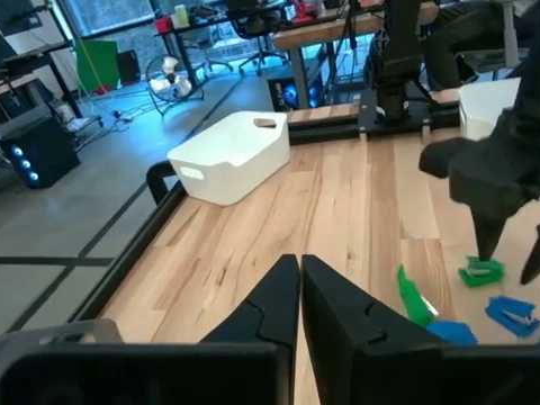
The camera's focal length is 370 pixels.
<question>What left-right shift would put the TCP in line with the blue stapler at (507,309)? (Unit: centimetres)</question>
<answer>right by 19.4 centimetres</answer>
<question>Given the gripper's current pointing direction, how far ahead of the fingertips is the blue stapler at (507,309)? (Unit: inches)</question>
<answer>around 6.4 inches</answer>
